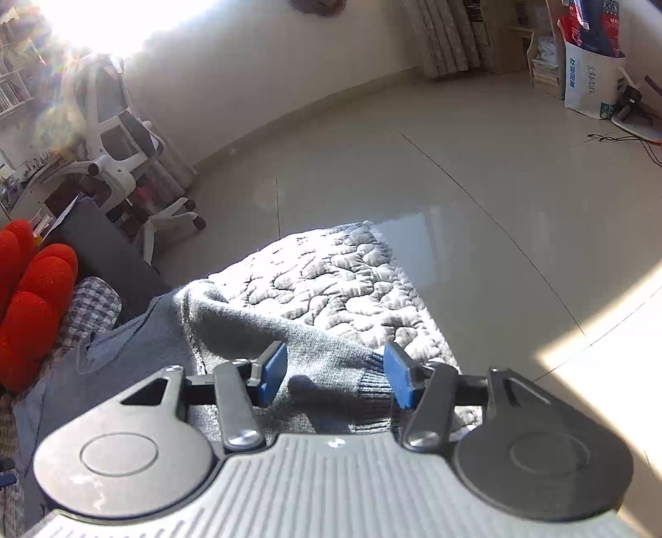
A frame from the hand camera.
(1) State how much farther from the camera the spot at pixel (292, 80) is than the spot at pixel (493, 116). No need to be exact.
Solution: approximately 52 centimeters
(2) What's the z-distance of the spot at pixel (225, 141) from the camera? No need to be exact.
Solution: approximately 179 centimeters
(3) How far does the spot at pixel (352, 286) lie from the point of view of this shot? No need to be exact.
Solution: approximately 22 centimeters
(4) Depth to the spot at pixel (471, 220), please. No need to be exact.
Solution: approximately 77 centimeters
